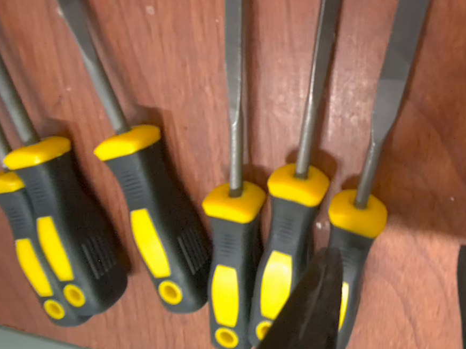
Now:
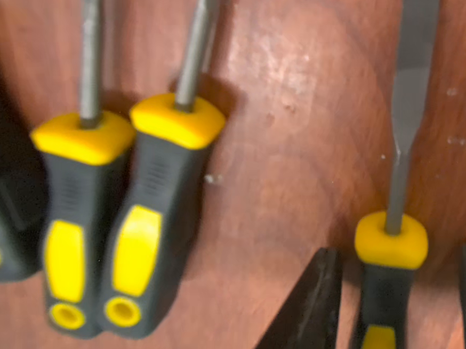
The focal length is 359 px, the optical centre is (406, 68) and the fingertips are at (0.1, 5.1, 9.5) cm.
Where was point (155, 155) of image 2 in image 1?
[284, 212]
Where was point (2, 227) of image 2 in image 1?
[183, 272]
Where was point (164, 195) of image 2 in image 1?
[293, 242]
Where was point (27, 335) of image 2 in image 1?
out of view
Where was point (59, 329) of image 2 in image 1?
[221, 348]
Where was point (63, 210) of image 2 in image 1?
[222, 257]
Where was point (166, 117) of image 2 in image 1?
[290, 184]
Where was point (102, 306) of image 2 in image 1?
[252, 328]
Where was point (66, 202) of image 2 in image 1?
[224, 251]
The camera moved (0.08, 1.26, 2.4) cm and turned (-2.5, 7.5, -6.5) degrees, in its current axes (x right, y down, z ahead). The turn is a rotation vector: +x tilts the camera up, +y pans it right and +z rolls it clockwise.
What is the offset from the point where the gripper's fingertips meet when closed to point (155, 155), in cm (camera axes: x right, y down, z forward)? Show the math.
Match in image 1: (284, 212)
Lens distortion: small
Corrected for the turn = (284, 212) rotated by (2.5, -7.5, 6.5) degrees = (216, 184)
Disparity in x = 216 - 155 = 61 px
Pixels from centre = 216 - 406 = -190 px
Depth = (focal length * move right - pixels from centre * move ahead) / disparity = (359 * 0.08 - (-190) * 2.4) / 61 = (28.72 - (-456)) / 61 = 484.72 / 61 = 7.9 cm
Right of the camera = (x - centre x) * depth / focal length = (155 - 406) * 7.9 / 359 = -5.5 cm
Down from the camera = (y - centre y) * depth / focal length = (155 - 68) * 7.9 / 359 = 1.9 cm
From the fingertips = (right, down, depth) - fingertips = (-5.5, 1.9, 7.9) - (0.1, 5.1, 9.5) = (-5.6, -3.2, -1.6) cm
Between the fingers? no
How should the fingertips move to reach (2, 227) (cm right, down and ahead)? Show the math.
Match in image 1: (183, 272)
Lens distortion: small
Corrected for the turn = (183, 272) rotated by (2.5, -7.5, 6.5) degrees = (95, 240)
Disparity in x = 95 - 2 = 93 px
Pixels from centre = 95 - 406 = -311 px
Depth = (focal length * move right - pixels from centre * move ahead) / disparity = (359 * 0.08 - (-311) * 2.4) / 93 = (28.72 - (-746.4)) / 93 = 775.12 / 93 = 8.3 cm
Right of the camera ≈ -9.4 cm
Down from the camera ≈ 3.5 cm
From the fingertips = (right, down, depth) - fingertips = (-9.4, 3.5, 8.3) - (0.1, 5.1, 9.5) = (-9.5, -1.6, -1.2) cm
Between the fingers? no
